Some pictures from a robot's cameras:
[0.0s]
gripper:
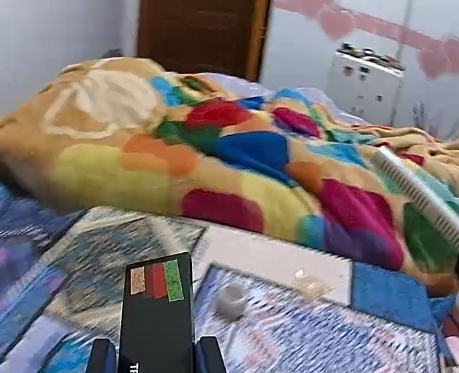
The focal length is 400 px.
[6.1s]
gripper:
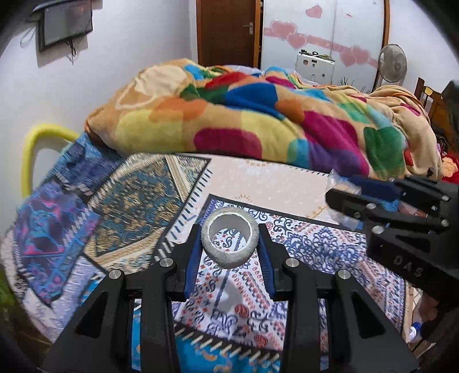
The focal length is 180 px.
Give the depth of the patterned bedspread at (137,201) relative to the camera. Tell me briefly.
24.6 cm.

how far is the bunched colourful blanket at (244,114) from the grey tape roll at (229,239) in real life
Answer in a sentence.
I get 26.1 cm.

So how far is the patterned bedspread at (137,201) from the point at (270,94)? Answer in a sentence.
My estimate is 36.1 cm.

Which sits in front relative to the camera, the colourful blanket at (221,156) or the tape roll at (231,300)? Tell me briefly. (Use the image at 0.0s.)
Closer: the tape roll

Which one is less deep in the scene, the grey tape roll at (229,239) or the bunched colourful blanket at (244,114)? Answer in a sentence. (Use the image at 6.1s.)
The nearer one is the grey tape roll.

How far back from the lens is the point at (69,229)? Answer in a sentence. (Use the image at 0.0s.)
I'd say 53.0 cm.

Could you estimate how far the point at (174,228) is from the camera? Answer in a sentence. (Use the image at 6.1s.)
It's roughly 21.3 cm from the lens.

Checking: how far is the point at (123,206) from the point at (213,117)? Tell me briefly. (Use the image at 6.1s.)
Approximately 24.0 cm.

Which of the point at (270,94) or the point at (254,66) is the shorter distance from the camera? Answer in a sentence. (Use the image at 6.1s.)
The point at (270,94) is closest.

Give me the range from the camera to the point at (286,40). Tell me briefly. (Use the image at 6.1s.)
Roughly 131.3 cm from the viewpoint.

